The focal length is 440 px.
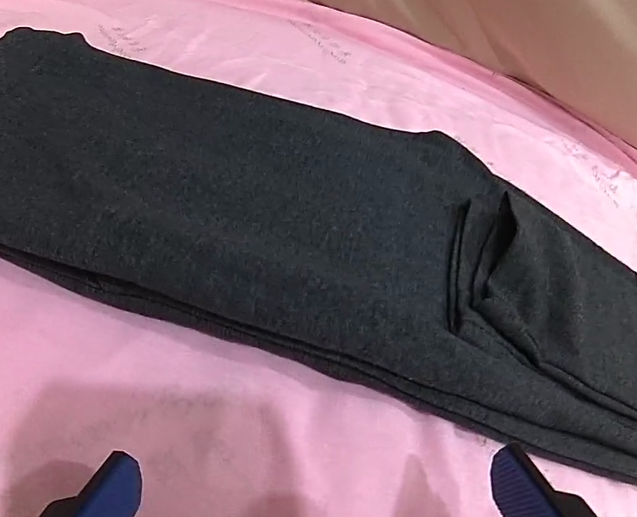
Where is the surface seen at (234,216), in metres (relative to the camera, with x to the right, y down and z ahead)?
(-0.035, -0.018, 0.181)

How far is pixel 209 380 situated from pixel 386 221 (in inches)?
4.75

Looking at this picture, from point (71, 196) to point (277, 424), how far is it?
11.8 cm

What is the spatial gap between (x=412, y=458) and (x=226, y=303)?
0.279 ft

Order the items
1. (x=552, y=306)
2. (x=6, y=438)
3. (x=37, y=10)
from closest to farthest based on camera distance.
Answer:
(x=6, y=438), (x=552, y=306), (x=37, y=10)

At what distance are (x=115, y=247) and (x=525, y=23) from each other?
1.547 feet

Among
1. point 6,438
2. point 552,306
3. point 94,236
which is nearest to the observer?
point 6,438

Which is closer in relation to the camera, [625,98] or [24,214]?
[24,214]

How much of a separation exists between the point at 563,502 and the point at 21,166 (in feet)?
0.730

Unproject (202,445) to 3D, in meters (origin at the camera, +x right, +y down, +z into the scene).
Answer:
(-0.038, 0.060, 0.129)

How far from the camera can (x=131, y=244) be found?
0.140 meters

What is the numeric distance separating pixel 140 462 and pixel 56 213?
96 millimetres

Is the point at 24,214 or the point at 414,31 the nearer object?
the point at 24,214

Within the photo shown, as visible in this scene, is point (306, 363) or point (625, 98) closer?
point (306, 363)

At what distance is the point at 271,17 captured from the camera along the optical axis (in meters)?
0.452

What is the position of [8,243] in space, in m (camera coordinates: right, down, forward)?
(-0.115, -0.011, 0.135)

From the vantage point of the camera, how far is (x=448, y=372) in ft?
0.478

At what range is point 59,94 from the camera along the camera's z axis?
0.196 metres

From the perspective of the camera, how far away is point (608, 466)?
151mm

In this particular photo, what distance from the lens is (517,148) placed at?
0.390 m

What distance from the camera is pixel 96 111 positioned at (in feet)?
0.653

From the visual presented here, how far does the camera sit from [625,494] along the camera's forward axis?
0.153m

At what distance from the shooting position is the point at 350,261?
18.6 centimetres
